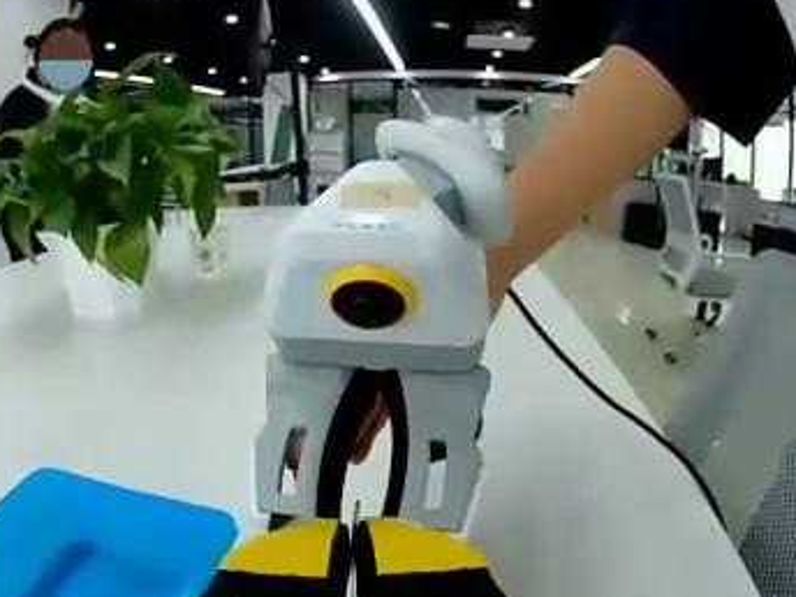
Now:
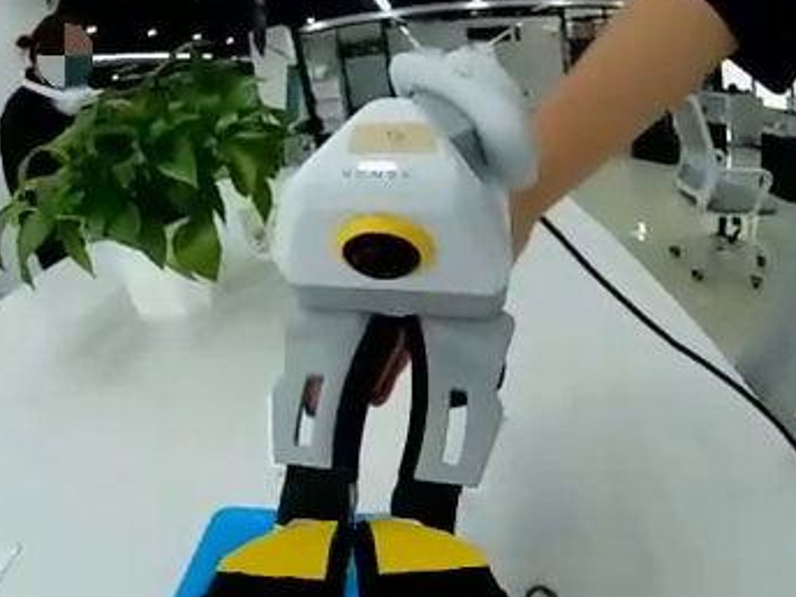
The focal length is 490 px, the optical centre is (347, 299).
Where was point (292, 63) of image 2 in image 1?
[287, 104]
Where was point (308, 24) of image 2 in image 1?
[322, 74]
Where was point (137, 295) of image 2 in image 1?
[73, 292]
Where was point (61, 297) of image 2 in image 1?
[14, 288]
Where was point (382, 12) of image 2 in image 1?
[396, 72]
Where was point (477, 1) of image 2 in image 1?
[490, 71]
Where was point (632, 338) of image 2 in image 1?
[551, 389]
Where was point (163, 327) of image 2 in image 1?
[91, 325]
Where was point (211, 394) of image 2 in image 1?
[106, 387]
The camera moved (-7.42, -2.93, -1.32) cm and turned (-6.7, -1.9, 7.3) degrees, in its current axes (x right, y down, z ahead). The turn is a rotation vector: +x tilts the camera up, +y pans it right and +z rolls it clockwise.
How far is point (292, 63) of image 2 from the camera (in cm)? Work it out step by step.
Match in image 1: (287, 104)
Lens distortion: too large to triangulate
Estimated depth ≈ 176.7 cm
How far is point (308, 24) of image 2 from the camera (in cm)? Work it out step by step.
Match in image 1: (322, 74)
Lens distortion: too large to triangulate
Estimated depth ≈ 513.5 cm
